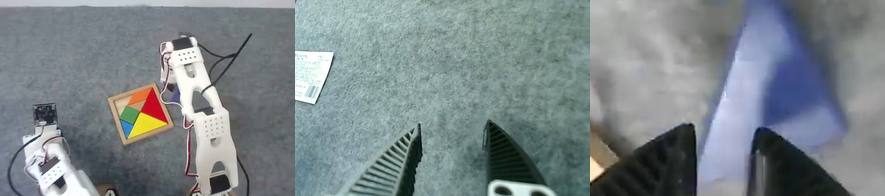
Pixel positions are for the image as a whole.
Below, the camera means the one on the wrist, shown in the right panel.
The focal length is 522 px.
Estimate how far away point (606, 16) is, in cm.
13.0
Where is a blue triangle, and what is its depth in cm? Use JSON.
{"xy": [769, 86], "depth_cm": 13.4}
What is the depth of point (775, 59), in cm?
13.1
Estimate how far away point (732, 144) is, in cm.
14.3
